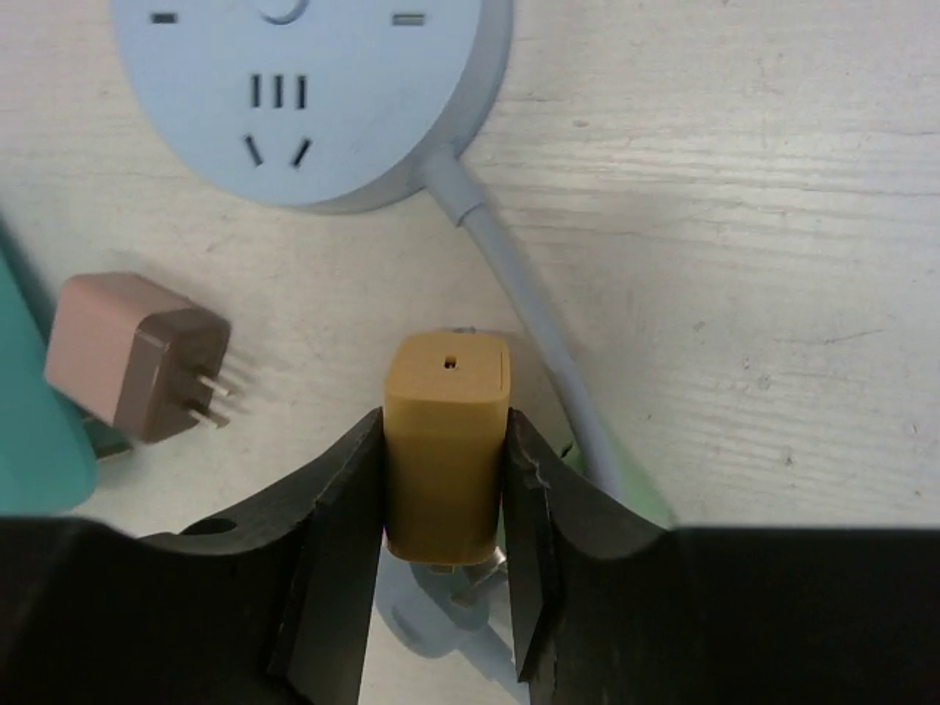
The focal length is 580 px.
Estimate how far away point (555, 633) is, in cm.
6.3
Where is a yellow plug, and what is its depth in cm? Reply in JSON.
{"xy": [448, 378], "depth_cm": 12.5}
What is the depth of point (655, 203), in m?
0.150
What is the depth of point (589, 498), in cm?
8.9
